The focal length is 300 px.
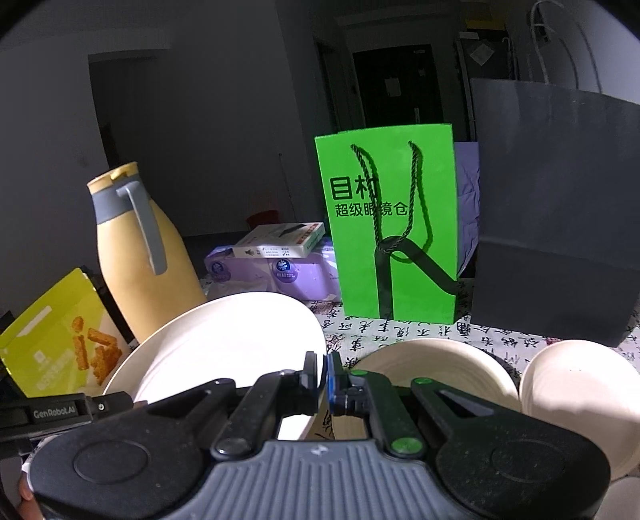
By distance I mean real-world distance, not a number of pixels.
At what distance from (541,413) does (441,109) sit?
4.42 meters

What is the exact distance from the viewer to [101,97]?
8.251 ft

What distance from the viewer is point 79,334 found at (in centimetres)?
35.4

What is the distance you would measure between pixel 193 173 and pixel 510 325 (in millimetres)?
3322

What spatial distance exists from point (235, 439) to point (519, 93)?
381 millimetres

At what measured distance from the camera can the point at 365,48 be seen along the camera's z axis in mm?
3168

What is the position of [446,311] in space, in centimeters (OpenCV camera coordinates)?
(17.9, 3.1, 39.8)

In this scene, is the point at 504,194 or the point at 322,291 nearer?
the point at 504,194

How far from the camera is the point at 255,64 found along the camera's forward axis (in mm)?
2070

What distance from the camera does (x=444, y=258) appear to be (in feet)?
1.19

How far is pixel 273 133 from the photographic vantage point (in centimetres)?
244.0

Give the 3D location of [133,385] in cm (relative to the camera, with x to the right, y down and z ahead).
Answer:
(-15.9, 8.1, 20.6)

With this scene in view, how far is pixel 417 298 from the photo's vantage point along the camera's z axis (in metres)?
0.41

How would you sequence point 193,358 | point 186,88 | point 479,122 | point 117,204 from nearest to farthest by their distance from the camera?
point 193,358
point 479,122
point 117,204
point 186,88

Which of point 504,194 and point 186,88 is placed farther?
point 186,88

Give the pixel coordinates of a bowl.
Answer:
[580,384]

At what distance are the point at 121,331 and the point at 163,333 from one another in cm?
33.9

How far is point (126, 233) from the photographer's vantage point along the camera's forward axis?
1.079 ft
